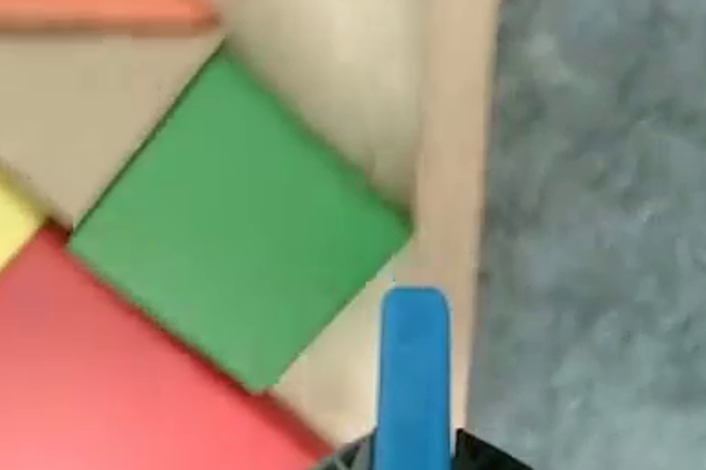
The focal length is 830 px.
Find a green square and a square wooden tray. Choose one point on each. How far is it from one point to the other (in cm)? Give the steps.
Green square: pixel (236, 218), depth ~ 11.6 cm
Square wooden tray: pixel (456, 154), depth ~ 11.8 cm
Difference in the image plane ~ 3.2 cm
Depth difference = 11.8 - 11.6 = 0.2 cm
Distance = sqrt(difference in the image plane**2 + depth difference**2) = sqrt(3.2**2 + 0.2**2) = 3.2 cm
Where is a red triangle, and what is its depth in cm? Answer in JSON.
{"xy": [81, 410], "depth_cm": 12.8}
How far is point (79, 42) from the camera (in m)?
0.105
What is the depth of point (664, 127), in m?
0.121
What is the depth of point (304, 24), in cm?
10.8
